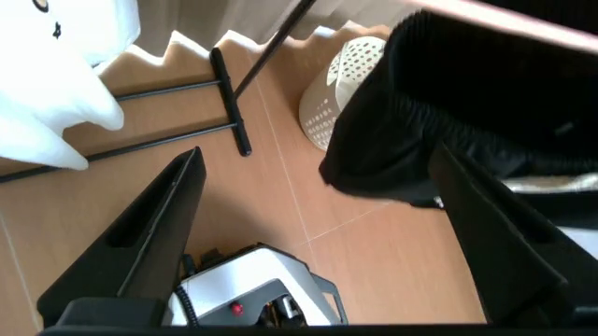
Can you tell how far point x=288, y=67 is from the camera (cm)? 122.9 centimeters.
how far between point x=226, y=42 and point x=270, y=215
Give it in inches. 26.0 inches.
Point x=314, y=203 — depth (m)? 1.168 meters.
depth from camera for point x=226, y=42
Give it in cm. 113.2 centimeters.
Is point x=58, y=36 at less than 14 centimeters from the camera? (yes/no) No.
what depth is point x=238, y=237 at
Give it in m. 1.015 meters.
